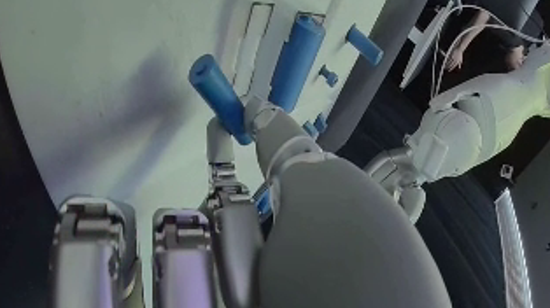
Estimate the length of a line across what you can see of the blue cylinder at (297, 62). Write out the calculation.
True size ≈ 2.4 cm
Edge pixels: (279, 54), (311, 68)
Size in the image = √((311 - 279)² + (68 - 54)²) = 35 px
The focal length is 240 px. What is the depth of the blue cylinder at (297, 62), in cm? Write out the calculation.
Depth = focal length × true size / size in the image = 240 × 2.4 / 35 = 16.5 cm
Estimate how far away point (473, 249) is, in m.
1.335
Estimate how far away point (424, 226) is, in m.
1.190
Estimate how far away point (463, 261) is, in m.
1.205
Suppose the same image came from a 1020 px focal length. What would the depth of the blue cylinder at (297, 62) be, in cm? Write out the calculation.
Depth = focal length × true size / size in the image = 1020 × 2.4 / 35 = 69.9 cm
